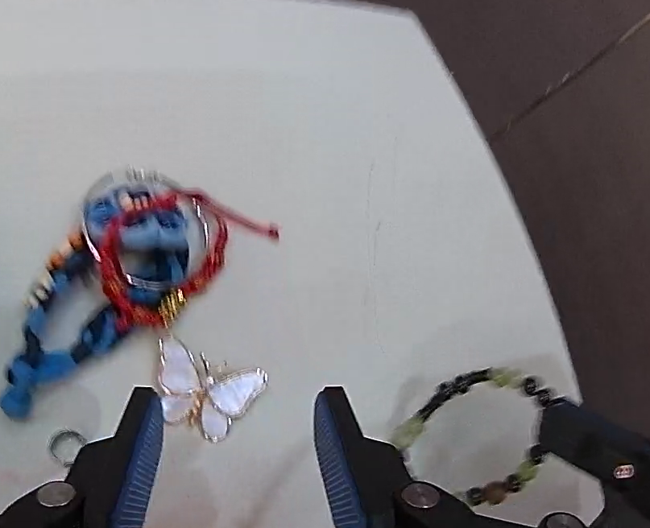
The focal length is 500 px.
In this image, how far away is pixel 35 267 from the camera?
151 mm

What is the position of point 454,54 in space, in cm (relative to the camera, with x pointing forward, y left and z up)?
(71.1, -21.3, 32.3)

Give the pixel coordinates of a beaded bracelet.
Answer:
(474, 430)

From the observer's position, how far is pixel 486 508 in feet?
0.688

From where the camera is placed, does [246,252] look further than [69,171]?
Yes

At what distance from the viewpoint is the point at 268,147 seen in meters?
0.221

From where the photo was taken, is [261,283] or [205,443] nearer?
[205,443]

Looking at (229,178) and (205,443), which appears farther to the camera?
(229,178)

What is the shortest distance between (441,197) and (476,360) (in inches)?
3.52

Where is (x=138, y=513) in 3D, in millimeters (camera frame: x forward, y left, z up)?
(83, 35, -49)

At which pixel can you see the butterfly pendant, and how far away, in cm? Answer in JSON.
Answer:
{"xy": [212, 389], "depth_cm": 17.0}

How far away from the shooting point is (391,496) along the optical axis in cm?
8.4

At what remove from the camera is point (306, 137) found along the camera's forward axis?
0.770 feet

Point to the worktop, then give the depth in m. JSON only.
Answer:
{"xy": [311, 99], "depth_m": 0.246}

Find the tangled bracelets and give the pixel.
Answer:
[142,253]

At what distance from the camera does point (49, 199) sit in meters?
0.162

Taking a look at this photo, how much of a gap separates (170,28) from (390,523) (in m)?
0.232

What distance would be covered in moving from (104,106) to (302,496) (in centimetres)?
17.7

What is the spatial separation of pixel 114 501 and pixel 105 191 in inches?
5.17

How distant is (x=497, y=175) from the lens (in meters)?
0.301

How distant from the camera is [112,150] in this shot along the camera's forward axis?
182 millimetres
